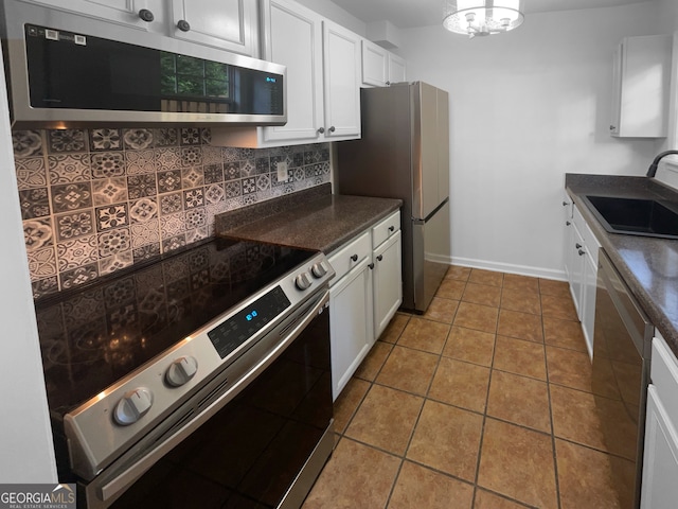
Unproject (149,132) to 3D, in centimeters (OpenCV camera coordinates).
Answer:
(-72, -47, 165)

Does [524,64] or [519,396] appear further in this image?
[524,64]

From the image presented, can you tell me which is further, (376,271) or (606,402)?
(376,271)

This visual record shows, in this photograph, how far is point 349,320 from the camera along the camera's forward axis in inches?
81.8

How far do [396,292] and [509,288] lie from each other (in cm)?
126

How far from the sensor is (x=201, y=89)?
1.36 meters

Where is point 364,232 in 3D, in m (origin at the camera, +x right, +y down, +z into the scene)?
(0.13, -0.11, 2.24)

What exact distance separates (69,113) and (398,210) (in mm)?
2077

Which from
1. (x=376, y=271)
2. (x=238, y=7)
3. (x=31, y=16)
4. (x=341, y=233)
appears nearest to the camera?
(x=31, y=16)

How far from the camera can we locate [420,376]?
2.36 metres

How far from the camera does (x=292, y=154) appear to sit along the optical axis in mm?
2646

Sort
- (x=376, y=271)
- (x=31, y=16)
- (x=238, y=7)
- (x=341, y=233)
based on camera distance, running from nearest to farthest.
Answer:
(x=31, y=16) → (x=238, y=7) → (x=341, y=233) → (x=376, y=271)

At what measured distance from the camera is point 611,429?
61.9 inches

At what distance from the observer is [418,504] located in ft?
5.15

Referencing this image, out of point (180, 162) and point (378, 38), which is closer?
point (180, 162)

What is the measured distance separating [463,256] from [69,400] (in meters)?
3.77

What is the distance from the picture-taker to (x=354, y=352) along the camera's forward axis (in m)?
2.17

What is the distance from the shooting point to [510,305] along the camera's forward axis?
3.26 meters

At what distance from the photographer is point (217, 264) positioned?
5.21ft

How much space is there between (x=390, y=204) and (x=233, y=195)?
1.03 meters

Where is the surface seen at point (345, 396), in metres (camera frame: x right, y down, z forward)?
(0.04, 0.72, 2.21)

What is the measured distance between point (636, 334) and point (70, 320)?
161 cm

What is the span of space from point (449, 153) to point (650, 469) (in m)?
3.11
